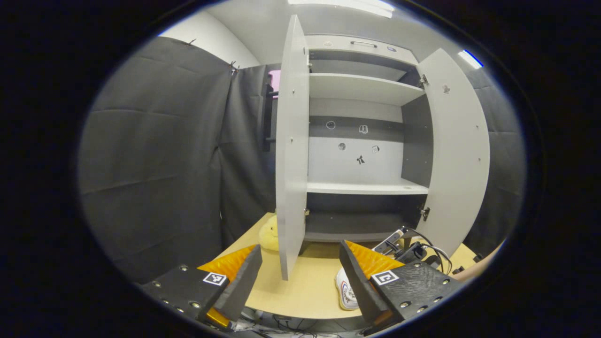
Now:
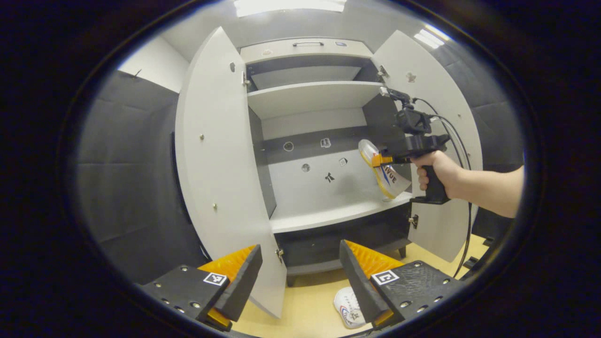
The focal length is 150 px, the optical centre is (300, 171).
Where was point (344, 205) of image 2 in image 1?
[369, 184]
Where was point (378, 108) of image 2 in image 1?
[415, 110]
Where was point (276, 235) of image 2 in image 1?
[308, 195]
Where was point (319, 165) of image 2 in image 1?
[354, 147]
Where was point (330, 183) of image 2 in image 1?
[360, 165]
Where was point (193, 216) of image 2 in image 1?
[276, 142]
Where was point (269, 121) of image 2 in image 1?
[317, 100]
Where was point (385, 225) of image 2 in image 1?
[397, 214]
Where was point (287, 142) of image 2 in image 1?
[330, 121]
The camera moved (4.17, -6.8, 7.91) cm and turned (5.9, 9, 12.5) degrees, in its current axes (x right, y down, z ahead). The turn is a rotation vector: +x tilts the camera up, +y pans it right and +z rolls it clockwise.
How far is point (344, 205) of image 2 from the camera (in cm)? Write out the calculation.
Same point in image 1: (369, 184)
Lens distortion: too large to triangulate
Depth by eye ≈ 47.2 cm
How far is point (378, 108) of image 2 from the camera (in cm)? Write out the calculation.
Same point in image 1: (415, 110)
Lens distortion: too large to triangulate
Depth by eye ≈ 49.9 cm
